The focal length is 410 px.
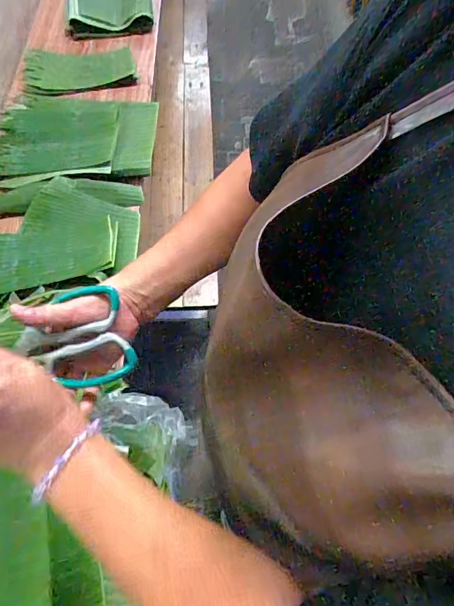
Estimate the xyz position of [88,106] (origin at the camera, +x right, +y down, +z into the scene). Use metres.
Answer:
(-0.291, -0.411, 0.834)

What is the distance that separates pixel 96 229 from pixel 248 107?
164.6 cm

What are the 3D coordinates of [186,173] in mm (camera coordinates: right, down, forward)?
(-118, -376, 1175)

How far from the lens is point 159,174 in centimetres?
113.9

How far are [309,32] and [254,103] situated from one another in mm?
524

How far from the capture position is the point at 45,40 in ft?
3.303

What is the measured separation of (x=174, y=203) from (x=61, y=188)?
443mm

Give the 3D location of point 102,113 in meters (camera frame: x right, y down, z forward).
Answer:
(-0.254, -0.385, 0.811)

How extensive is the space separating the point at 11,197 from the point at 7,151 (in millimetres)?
107

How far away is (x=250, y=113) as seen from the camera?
2.061m

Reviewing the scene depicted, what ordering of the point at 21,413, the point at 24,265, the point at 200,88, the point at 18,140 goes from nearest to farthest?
the point at 21,413 → the point at 24,265 → the point at 18,140 → the point at 200,88

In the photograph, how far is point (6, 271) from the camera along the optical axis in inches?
26.32

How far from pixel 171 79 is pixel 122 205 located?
2.660 ft

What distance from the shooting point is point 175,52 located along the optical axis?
1376mm

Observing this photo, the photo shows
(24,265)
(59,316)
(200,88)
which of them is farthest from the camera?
(200,88)

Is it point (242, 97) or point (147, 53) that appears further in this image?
point (242, 97)

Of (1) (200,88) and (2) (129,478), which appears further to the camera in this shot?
(1) (200,88)

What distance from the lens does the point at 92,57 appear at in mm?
901

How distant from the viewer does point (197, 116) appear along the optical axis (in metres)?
1.287

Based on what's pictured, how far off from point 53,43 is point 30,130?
400 millimetres

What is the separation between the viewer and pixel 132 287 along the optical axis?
0.437m

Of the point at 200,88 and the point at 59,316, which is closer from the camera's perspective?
the point at 59,316

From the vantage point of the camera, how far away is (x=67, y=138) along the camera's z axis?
2.579 feet
